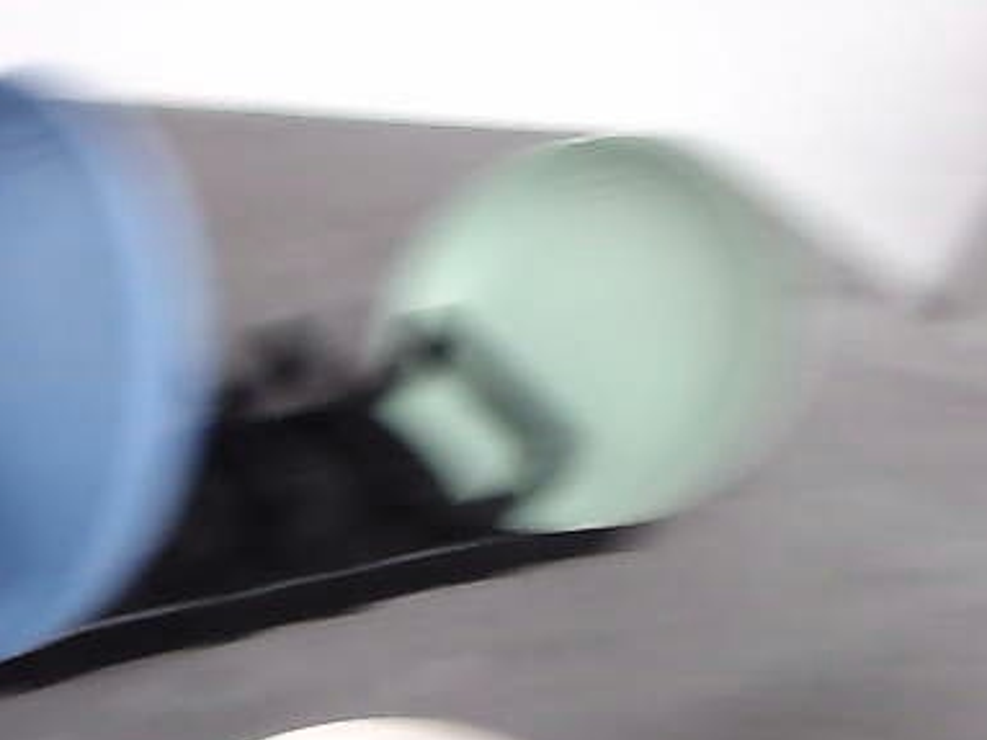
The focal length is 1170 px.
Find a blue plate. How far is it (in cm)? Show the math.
Pixel: (14, 344)
Edges: (14, 78), (14, 653)
Apparent size = 653 - 78 = 575 px
Real size ~ 19.5 cm
Distance = focal length * real size / apparent size = 1170 * 19.5 / 575 = 39.7 cm
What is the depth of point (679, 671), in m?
0.535
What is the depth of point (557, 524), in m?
0.534
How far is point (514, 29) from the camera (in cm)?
100.7
